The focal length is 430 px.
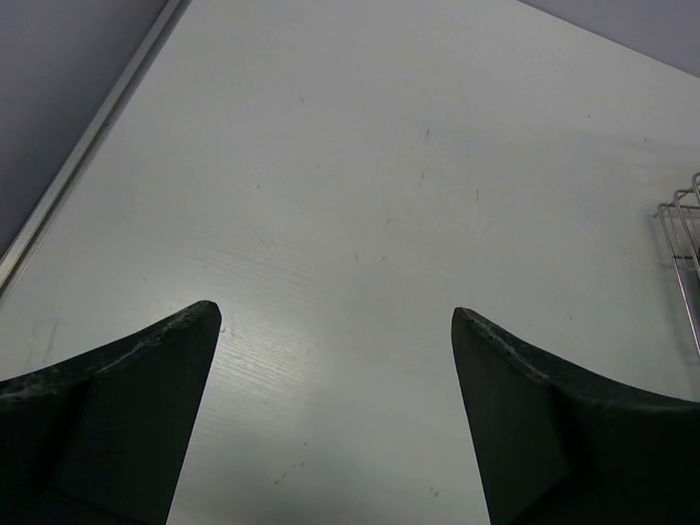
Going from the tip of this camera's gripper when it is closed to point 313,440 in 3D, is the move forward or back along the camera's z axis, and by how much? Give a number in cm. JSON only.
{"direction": "forward", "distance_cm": 20.9}

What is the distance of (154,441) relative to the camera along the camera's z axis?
0.104 metres

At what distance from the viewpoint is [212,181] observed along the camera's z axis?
1.347 ft

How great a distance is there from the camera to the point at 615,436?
5.8 centimetres

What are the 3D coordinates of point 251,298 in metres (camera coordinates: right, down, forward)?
(-0.088, 0.028, 0.384)

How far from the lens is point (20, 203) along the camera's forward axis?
1.258ft

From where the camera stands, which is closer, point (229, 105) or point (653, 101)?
point (229, 105)

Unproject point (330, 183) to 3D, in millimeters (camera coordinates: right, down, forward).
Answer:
(-19, -84, 433)

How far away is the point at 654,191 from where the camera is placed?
0.514 m

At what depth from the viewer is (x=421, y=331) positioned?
0.404 meters

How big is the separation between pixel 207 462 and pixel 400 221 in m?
0.277

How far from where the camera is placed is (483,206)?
460mm

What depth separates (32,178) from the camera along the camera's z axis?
0.389 m

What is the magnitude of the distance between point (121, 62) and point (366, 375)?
40.6 cm

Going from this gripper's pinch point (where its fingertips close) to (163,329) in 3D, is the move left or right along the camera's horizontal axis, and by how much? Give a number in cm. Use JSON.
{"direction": "left", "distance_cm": 4.3}

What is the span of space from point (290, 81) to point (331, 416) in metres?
0.345

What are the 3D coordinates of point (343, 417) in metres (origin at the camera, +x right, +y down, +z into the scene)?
(-0.005, 0.129, 0.368)

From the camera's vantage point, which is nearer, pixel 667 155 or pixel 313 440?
pixel 313 440

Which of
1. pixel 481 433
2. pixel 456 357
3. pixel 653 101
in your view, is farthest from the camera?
pixel 653 101

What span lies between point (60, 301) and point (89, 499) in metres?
0.335

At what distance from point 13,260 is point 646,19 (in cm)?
77.0

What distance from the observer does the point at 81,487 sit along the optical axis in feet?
0.250

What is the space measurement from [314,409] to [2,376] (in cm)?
24.5

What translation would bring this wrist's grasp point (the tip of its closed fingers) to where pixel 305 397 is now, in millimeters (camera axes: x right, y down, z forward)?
(-32, 95, 218)

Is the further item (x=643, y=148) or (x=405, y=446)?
(x=643, y=148)

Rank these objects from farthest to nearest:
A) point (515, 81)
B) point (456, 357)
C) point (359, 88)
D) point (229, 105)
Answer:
point (515, 81) → point (359, 88) → point (229, 105) → point (456, 357)

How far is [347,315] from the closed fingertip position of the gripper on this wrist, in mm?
248
